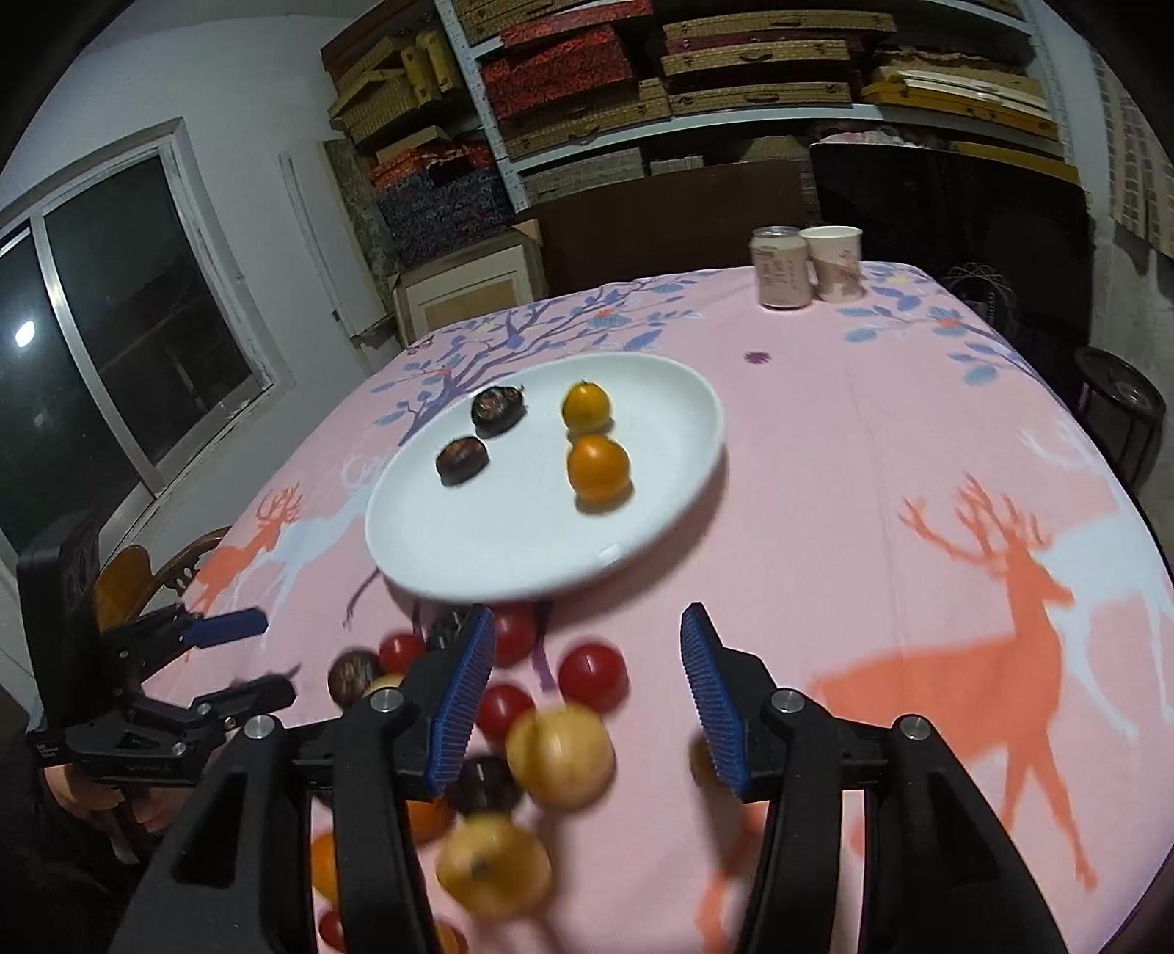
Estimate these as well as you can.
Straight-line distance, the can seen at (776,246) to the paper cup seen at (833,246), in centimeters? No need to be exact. Somewhere around 7 cm.
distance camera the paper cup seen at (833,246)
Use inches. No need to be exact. The camera is 15 in from the paper cup seen at (833,246).
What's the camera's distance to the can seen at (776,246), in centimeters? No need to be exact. The camera is 40 cm from the can seen at (776,246).
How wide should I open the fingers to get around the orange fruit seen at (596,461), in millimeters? The orange fruit seen at (596,461): about 37 mm.
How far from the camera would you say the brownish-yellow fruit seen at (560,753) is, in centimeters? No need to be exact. 14 cm or so.
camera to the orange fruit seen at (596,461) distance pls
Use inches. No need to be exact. About 10 in from the camera.
